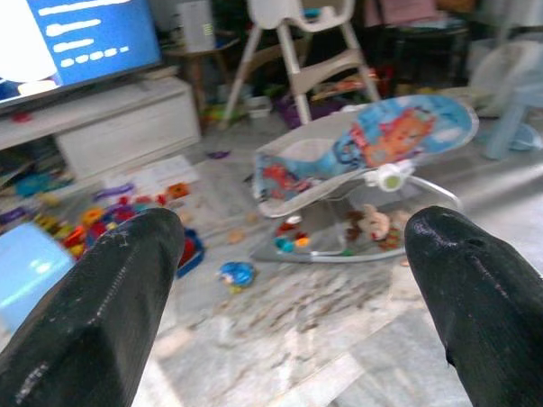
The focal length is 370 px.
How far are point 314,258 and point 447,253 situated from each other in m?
1.053

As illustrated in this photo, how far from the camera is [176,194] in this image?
141.9cm

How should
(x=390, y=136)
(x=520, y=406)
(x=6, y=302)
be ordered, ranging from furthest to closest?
(x=390, y=136) > (x=6, y=302) > (x=520, y=406)

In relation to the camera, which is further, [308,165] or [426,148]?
[308,165]

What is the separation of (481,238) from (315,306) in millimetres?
980

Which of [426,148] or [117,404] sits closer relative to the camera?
[117,404]

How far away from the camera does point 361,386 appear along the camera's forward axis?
847mm

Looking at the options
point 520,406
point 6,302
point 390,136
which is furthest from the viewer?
point 390,136

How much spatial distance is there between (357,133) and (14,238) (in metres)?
1.104

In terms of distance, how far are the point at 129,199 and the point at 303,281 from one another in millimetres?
773

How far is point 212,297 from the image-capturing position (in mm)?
1055

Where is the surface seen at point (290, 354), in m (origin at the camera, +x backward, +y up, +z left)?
(-0.913, -0.379, -0.046)

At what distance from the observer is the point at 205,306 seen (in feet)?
3.389

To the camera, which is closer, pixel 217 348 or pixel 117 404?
pixel 117 404

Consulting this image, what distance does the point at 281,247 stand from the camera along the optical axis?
1.159m

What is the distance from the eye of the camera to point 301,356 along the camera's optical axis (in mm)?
907

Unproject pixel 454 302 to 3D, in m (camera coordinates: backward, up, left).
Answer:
(-0.077, -0.021, -0.039)

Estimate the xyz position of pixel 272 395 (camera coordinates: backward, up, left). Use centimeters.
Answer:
(-84.2, -44.7, -0.1)

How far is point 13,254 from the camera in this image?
100.0cm

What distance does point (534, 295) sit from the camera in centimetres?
6.1

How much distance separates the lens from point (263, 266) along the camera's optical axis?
3.705ft

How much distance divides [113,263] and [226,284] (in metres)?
1.049
